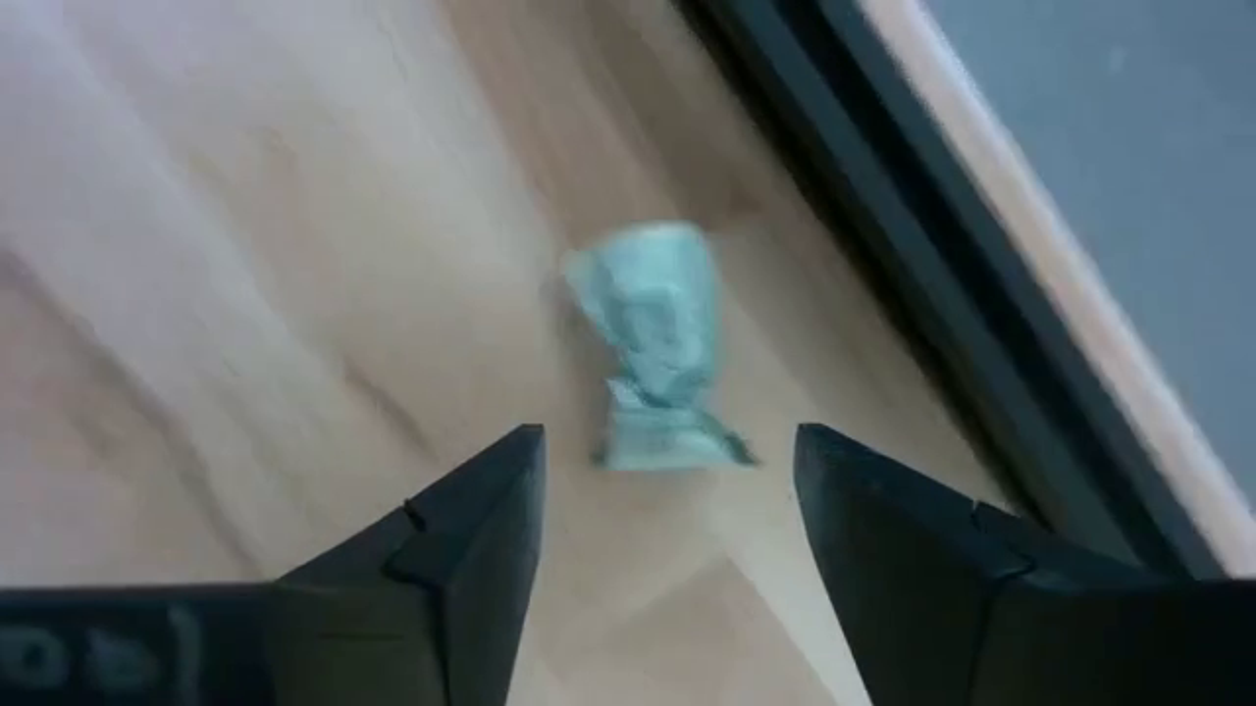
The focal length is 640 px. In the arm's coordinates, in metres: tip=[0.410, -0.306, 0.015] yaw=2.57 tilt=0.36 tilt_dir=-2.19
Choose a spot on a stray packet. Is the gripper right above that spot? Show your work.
Stray packet: pixel (642, 281)
Going straight down, the gripper lands at: (678, 446)
Offset right in the picture: about -0.008 m
Offset up in the picture: about 0.031 m
Picture right, in the arm's axes = (cos(yaw), sin(yaw)) = (cos(2.57), sin(2.57)) = (-0.841, 0.541)
Picture up, in the arm's axes = (-sin(yaw), cos(yaw)) = (-0.541, -0.841)
Move = offset right * picture right + offset up * picture up = -0.008 * (-0.841, 0.541) + 0.031 * (-0.541, -0.841) = (-0.010, -0.030) m
Target = tip + move = (0.410, -0.306) + (-0.010, -0.030) = (0.400, -0.336) m
Distance to move = sqrt((-0.010)^2 + (-0.030)^2) = 0.032 m
Lined up (within 0.02 m)? 0.032 >= 0.02, so no
